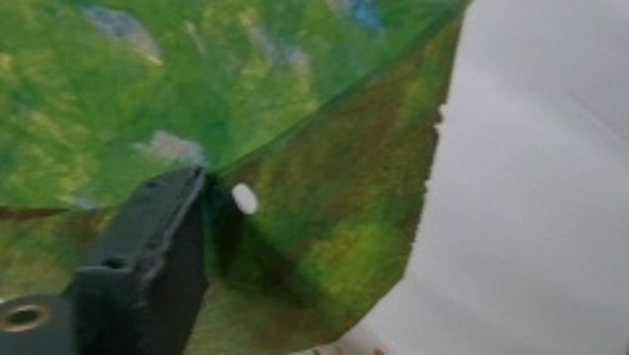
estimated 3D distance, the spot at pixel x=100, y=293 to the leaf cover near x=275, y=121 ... 1.7 inches.
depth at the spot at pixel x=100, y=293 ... 2.5 inches.
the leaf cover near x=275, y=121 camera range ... 3.8 inches.
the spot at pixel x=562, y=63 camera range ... 2.8 inches.
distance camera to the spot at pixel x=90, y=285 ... 2.5 inches.
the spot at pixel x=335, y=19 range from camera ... 3.3 inches.
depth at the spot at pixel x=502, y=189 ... 3.1 inches.
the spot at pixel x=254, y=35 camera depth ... 3.6 inches.
